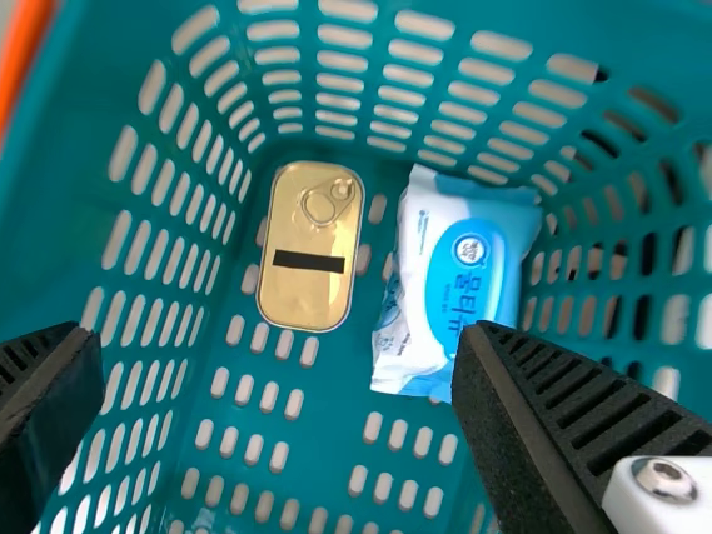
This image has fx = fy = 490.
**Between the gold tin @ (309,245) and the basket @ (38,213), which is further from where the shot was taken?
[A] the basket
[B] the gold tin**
B

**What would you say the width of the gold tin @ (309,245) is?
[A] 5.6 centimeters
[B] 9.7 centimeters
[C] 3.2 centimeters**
A

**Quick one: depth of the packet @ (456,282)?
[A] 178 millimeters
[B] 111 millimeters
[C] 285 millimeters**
C

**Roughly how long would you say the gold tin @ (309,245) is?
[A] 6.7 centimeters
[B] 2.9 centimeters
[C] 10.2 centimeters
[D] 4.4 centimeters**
C

